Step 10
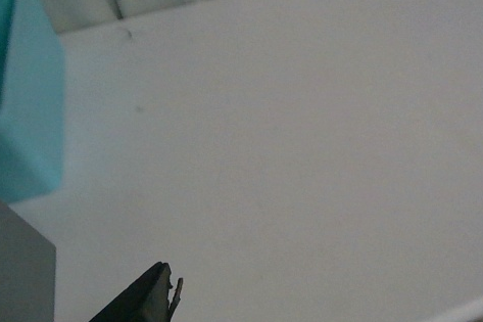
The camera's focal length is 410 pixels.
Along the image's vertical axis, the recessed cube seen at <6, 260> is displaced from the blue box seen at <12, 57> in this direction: down.
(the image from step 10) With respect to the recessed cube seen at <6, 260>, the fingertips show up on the right side of the frame.
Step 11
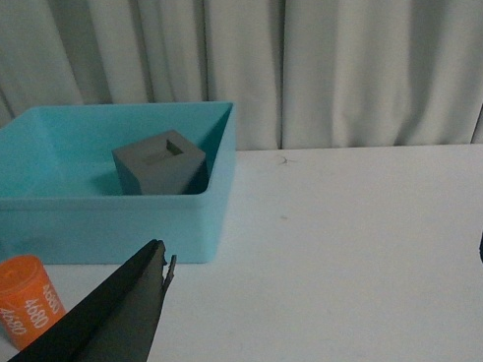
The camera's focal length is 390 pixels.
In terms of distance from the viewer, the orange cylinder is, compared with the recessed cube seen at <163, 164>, closer.
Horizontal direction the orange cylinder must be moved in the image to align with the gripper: right.
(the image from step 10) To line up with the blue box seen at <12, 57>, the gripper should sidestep left.
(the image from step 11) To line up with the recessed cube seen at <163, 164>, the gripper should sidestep left.
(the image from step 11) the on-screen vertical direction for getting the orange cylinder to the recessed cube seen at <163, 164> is up
